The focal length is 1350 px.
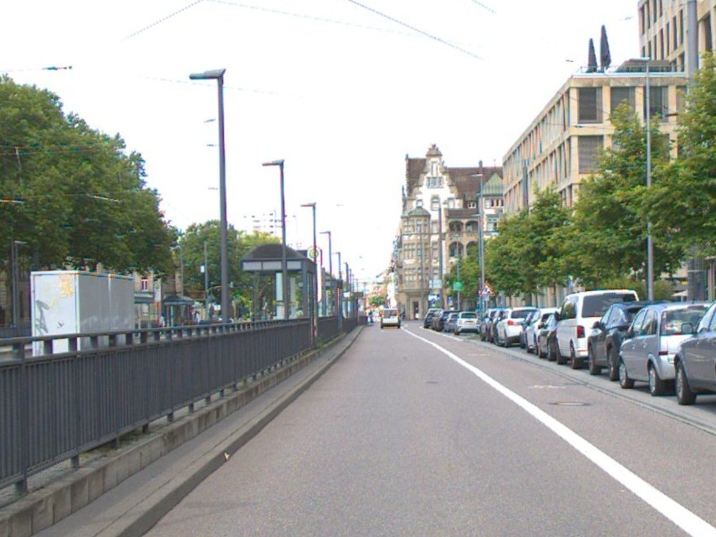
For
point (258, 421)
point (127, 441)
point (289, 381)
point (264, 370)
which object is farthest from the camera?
point (289, 381)

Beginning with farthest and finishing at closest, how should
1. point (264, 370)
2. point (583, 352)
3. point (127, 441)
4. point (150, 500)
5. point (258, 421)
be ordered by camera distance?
point (583, 352), point (264, 370), point (258, 421), point (127, 441), point (150, 500)

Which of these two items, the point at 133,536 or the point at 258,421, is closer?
the point at 133,536

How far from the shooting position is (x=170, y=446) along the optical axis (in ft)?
43.4

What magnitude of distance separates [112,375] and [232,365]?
8.12 metres

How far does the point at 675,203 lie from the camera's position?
37.7m

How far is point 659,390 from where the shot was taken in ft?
78.6

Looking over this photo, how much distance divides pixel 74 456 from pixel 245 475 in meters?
2.22

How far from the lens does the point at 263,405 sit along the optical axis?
66.8ft

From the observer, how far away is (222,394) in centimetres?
1888

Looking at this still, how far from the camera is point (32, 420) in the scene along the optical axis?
887cm

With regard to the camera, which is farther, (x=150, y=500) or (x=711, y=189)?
(x=711, y=189)

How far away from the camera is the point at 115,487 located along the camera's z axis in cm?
1032

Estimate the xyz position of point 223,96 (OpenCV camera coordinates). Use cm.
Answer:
(-203, -250, 2090)

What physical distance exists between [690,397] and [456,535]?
13.7 m

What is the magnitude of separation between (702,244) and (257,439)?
23783 millimetres

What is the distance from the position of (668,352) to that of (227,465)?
12.6 meters

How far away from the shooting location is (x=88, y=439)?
1037 centimetres

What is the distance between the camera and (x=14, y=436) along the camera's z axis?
27.9 feet

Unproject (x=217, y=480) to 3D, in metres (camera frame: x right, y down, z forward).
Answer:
(-1.21, 1.75, 11.77)

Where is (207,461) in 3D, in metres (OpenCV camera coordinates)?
(-1.36, 1.66, 12.32)

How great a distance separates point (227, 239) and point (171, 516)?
11439mm

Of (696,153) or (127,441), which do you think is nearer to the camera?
(127,441)
